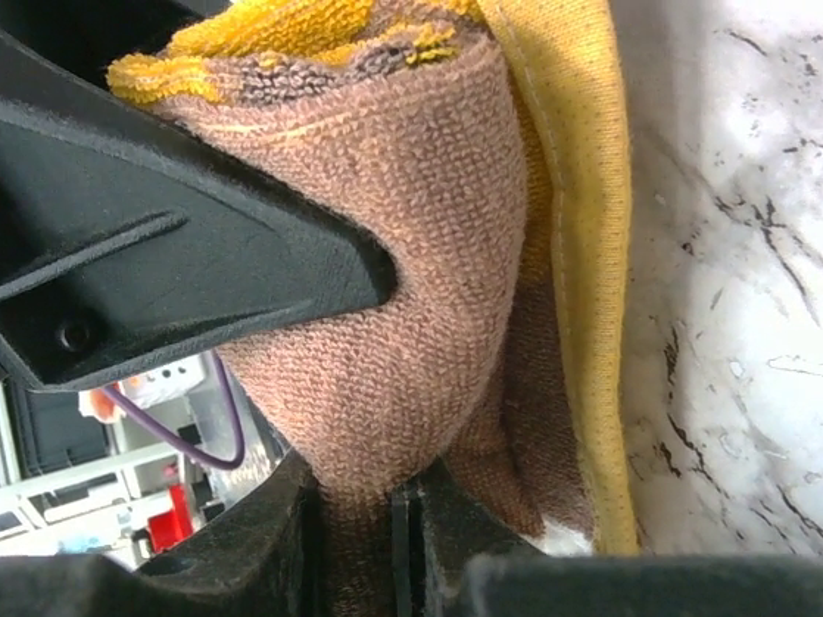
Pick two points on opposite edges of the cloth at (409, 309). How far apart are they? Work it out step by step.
Real size ≈ 6.4 cm
Edges: (235, 373), (554, 257)
Size in pixels = √((554 − 235)² + (373 − 257)²) = 339 px
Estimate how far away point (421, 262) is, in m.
0.098
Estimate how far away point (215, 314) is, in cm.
11.7
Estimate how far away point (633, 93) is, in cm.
10.9
